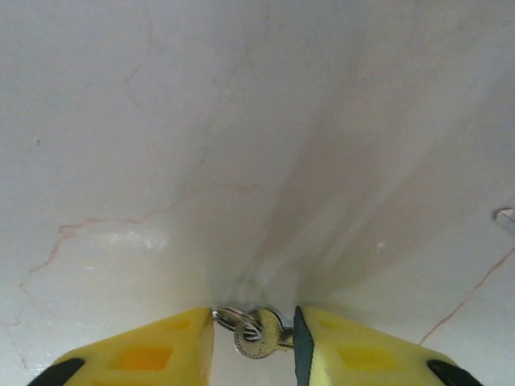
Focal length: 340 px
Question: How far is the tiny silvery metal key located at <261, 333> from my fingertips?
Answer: 6 mm

